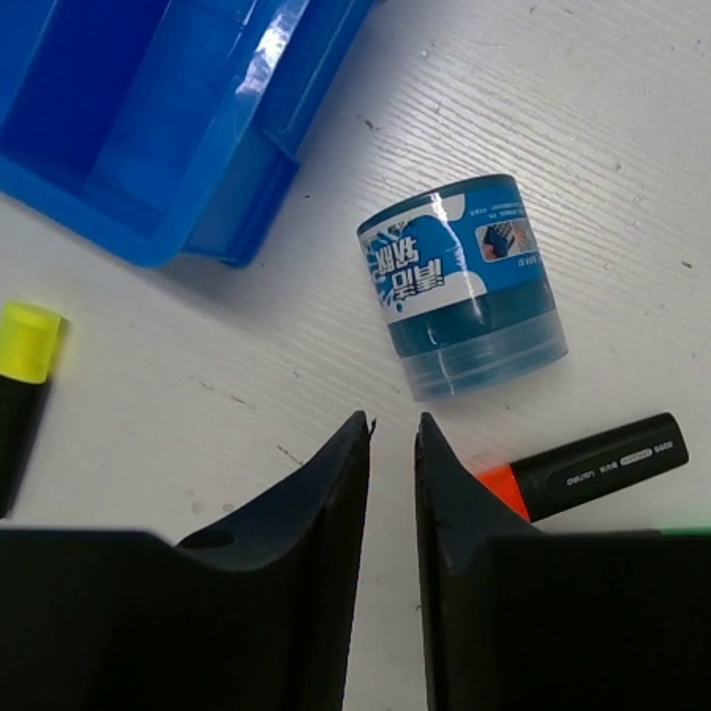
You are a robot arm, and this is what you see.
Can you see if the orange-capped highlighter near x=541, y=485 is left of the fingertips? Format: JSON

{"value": false}

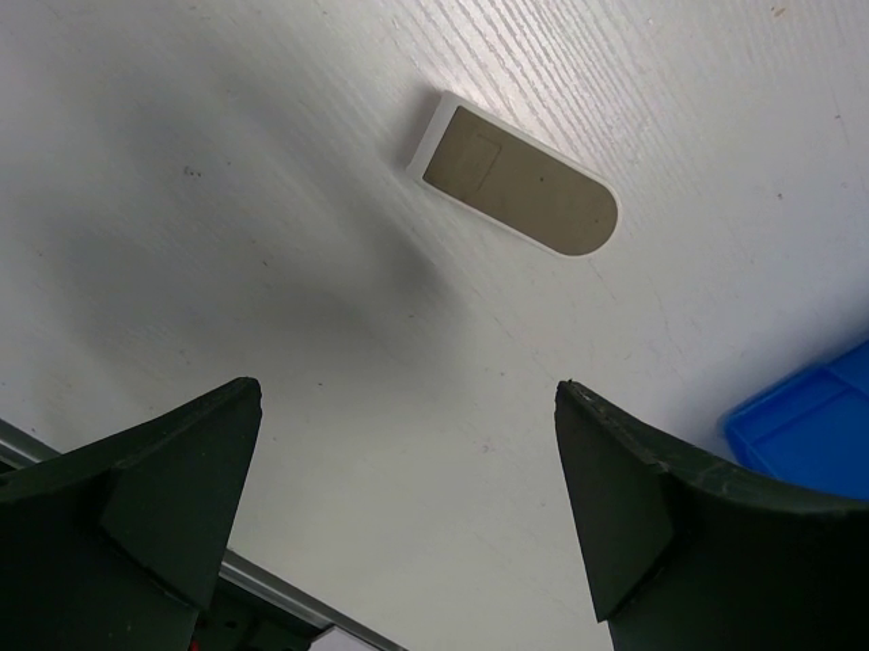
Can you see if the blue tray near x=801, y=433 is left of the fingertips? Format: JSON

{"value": false}

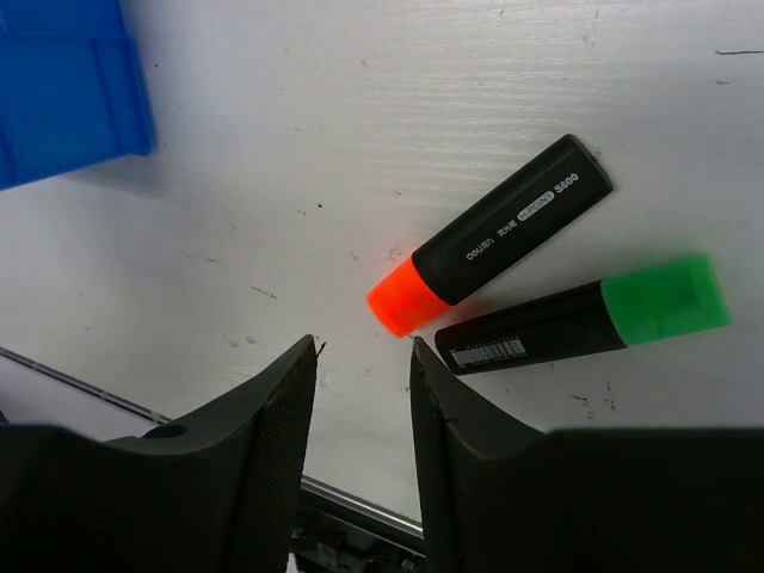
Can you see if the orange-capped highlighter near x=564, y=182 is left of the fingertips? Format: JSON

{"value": false}

